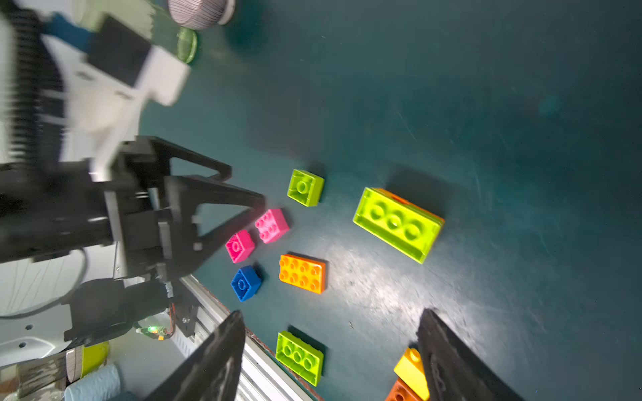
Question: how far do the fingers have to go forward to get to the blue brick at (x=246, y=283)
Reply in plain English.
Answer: Looking down the gripper's axis, the fingertips are behind the blue brick at (x=246, y=283) by 17.1 centimeters.

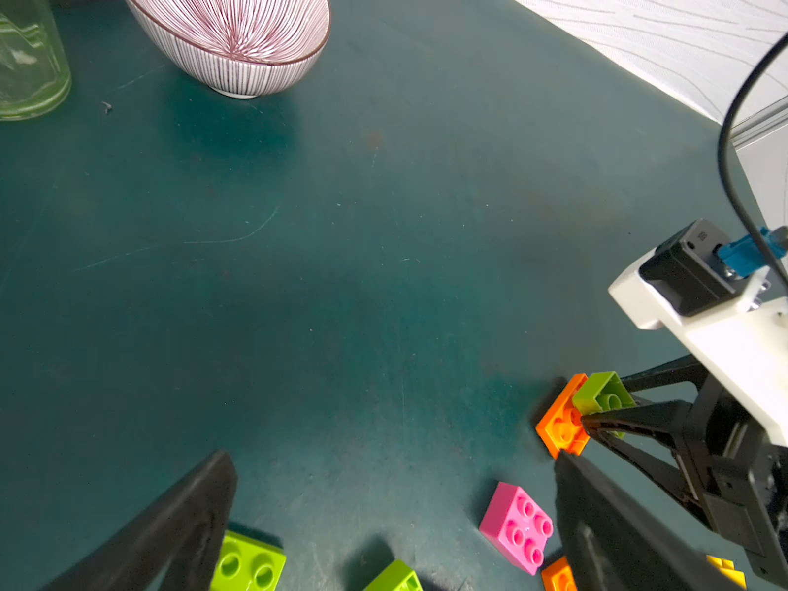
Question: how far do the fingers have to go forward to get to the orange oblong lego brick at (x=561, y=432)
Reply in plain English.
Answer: Looking down the gripper's axis, the fingertips are behind the orange oblong lego brick at (x=561, y=432) by 10.6 centimeters.

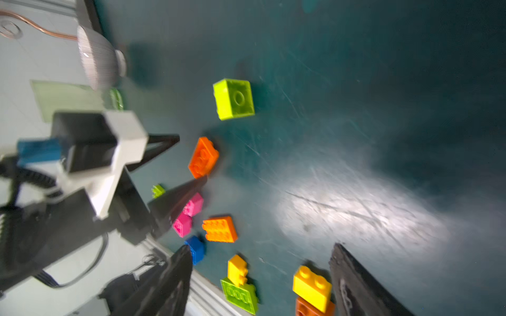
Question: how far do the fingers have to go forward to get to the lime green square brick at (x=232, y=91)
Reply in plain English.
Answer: Looking down the gripper's axis, the fingertips are behind the lime green square brick at (x=232, y=91) by 11.1 centimeters.

